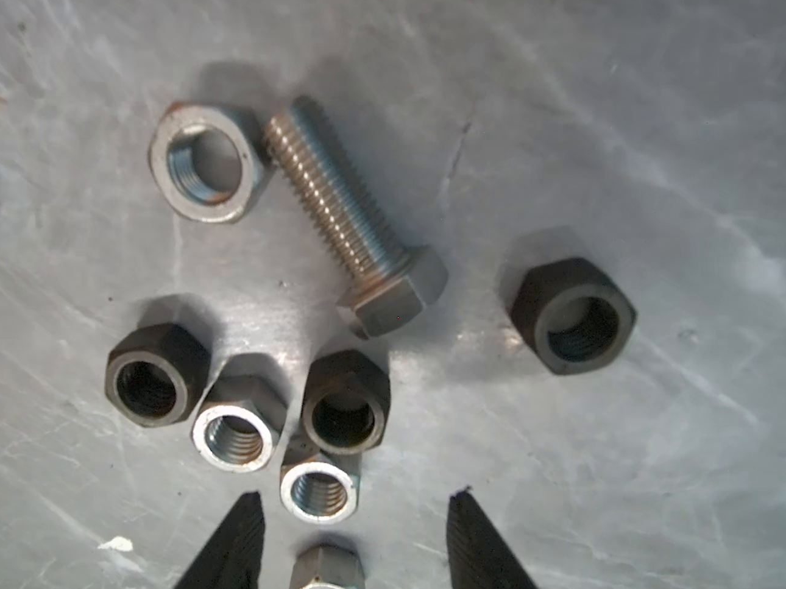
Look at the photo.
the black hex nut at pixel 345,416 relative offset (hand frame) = 0 centimeters left, 0 centimeters up, 3 centimeters forward
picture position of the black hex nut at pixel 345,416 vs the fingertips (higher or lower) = higher
